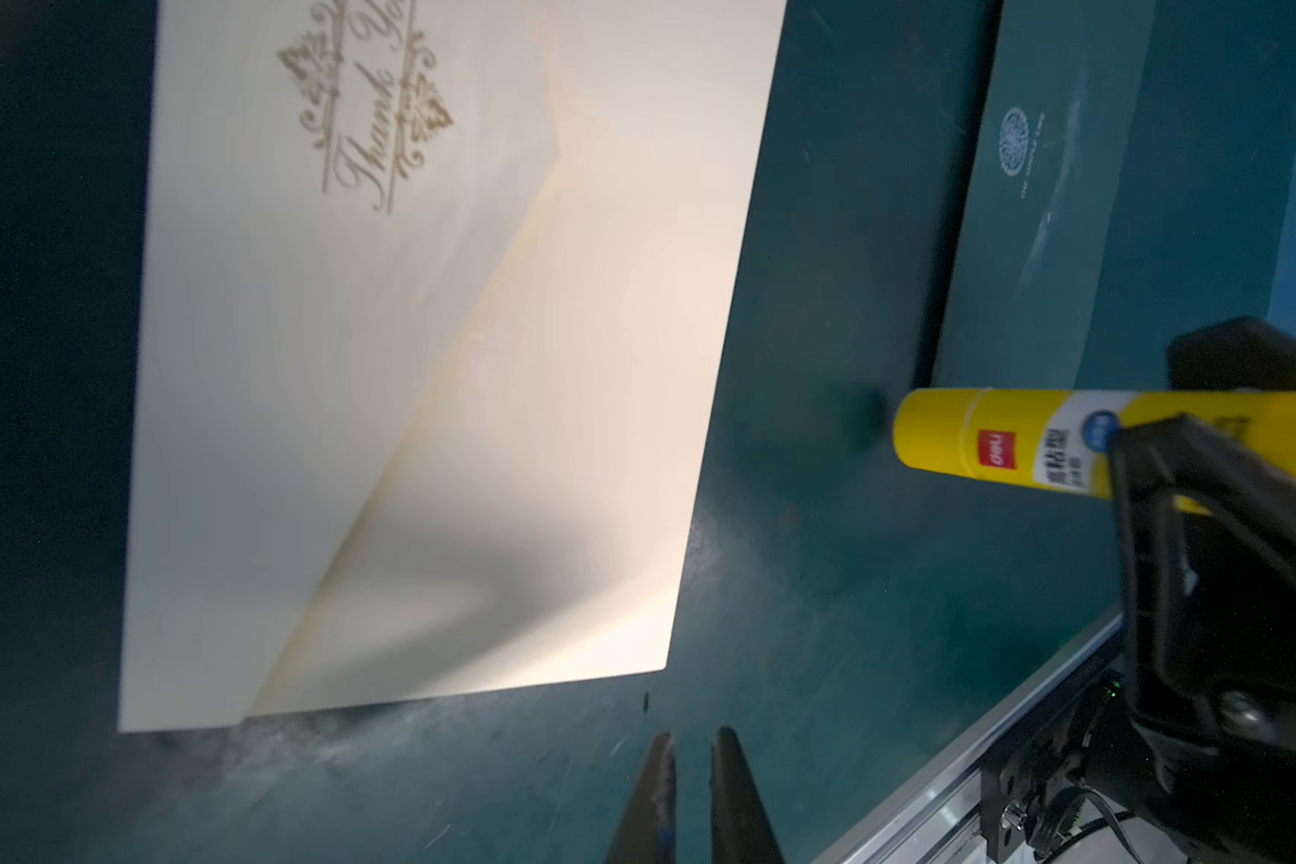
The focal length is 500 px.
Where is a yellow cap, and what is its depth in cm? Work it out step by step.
Pixel: (932, 416)
Opposite edges: (894, 423), (964, 431)
Span in pixels = sqrt((964 - 894)^2 + (431 - 423)^2) = 70 px
Real span: about 2.2 cm
Depth = focal length * real span / span in pixels = 500 * 2.2 / 70 = 15.7 cm
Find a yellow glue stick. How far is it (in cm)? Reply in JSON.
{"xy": [1026, 438], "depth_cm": 13.3}
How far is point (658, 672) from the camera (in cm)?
14.4
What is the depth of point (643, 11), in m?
0.108
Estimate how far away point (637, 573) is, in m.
0.134
